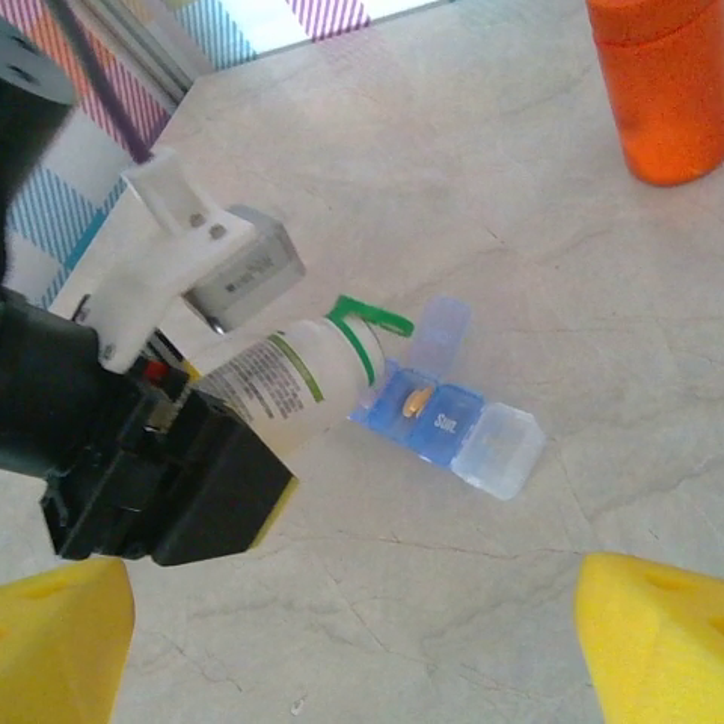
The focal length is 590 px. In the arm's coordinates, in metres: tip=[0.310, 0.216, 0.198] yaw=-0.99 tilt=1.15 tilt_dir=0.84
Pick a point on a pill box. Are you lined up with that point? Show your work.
Pill box: pixel (471, 435)
Where the gripper would land if it went straight down: (599, 704)
Offset right in the picture ≈ -0.027 m
Offset up in the picture ≈ 0.112 m
Picture right, in the arm's axes = (cos(yaw), sin(yaw)) = (cos(-0.99), sin(-0.99)) = (0.549, -0.836)
Picture up, in the arm's axes = (-sin(yaw), cos(yaw)) = (0.836, 0.549)
Move = offset right · picture right + offset up · picture up = -0.027 · (0.549, -0.836) + 0.112 · (0.836, 0.549) = (0.079, 0.084) m
New position = tip + move = (0.310, 0.216) + (0.079, 0.084) = (0.389, 0.300) m
Distance to move = √(0.079² + 0.084²) = 0.115 m
Lined up (within 0.02 m)? 0.115 ≥ 0.02, so no
